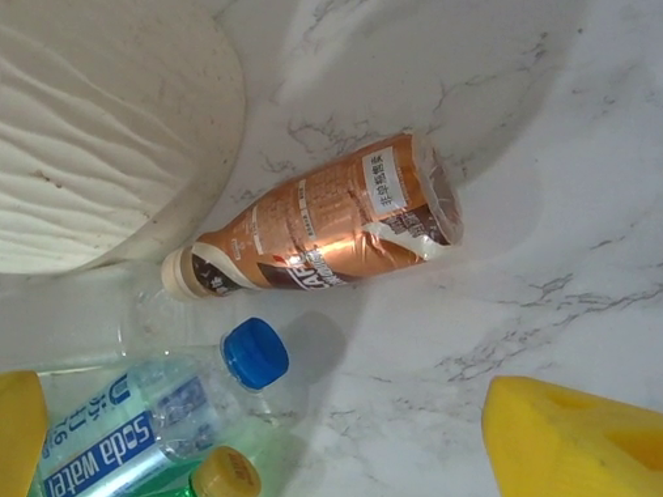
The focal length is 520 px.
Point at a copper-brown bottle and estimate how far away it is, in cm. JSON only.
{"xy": [334, 226], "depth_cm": 22.6}
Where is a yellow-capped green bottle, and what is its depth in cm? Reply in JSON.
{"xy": [222, 479], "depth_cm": 23.5}
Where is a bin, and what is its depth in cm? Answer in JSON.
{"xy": [39, 147], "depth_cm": 21.5}
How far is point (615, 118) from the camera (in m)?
0.234
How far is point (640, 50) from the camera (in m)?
0.237
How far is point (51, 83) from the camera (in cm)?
20.5
